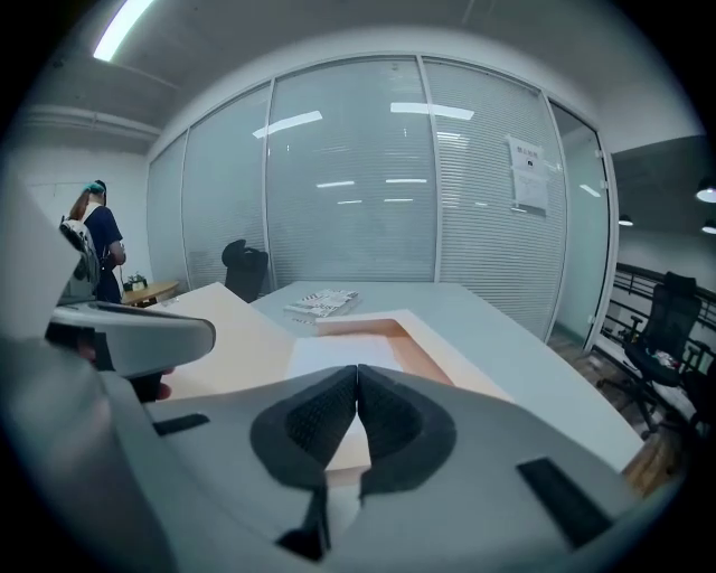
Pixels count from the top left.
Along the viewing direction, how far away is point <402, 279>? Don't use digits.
ninety-nine centimetres
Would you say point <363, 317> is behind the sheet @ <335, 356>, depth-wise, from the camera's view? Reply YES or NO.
YES
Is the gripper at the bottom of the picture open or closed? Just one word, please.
Closed
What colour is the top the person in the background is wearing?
Dark navy blue
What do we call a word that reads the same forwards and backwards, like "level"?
A word like that is called a palindrome.
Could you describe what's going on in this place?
This looks like an office or workshop with a pale table in front of a glass-panelled partition. An open box sits on the table near the gripper, with a printed item lying behind it. A person stands in the background on the left, and there are office chairs around the room.
